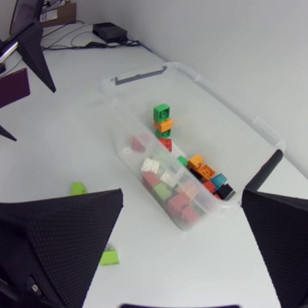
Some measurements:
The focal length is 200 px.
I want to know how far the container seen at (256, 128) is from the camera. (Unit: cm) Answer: The estimated depth of the container seen at (256, 128) from the camera is 28.9 centimetres.
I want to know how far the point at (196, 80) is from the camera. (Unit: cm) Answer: The estimated depth of the point at (196, 80) from the camera is 35.4 centimetres.
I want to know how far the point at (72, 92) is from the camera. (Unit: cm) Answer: The estimated depth of the point at (72, 92) from the camera is 56.1 centimetres.
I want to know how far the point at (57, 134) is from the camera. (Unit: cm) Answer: The estimated depth of the point at (57, 134) from the camera is 44.8 centimetres.
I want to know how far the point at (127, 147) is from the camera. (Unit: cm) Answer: The estimated depth of the point at (127, 147) from the camera is 35.1 centimetres.
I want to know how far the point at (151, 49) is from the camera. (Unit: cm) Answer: The estimated depth of the point at (151, 49) from the camera is 83.7 centimetres.
